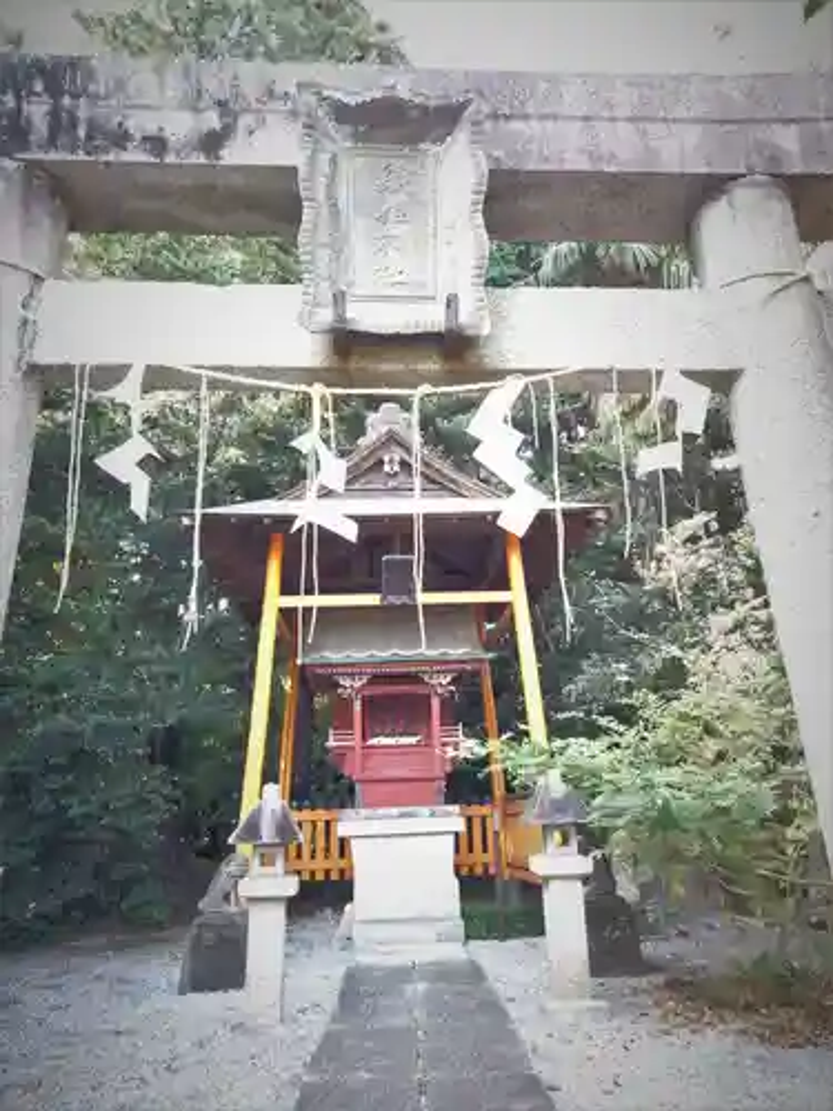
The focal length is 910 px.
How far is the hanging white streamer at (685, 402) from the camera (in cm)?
312.1
